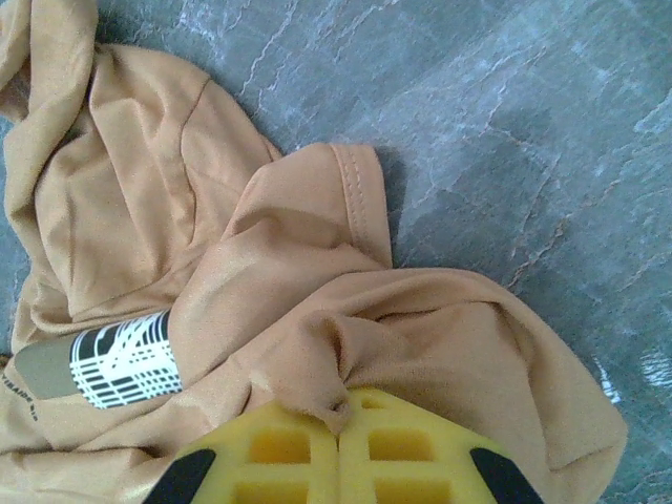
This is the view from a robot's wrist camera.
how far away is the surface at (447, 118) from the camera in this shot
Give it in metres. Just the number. 0.137
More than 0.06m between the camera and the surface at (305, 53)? yes
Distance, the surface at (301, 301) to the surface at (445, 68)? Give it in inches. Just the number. 3.5
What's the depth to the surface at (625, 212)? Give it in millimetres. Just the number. 124
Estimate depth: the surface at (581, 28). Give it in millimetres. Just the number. 118
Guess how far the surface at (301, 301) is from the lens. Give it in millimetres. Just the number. 130
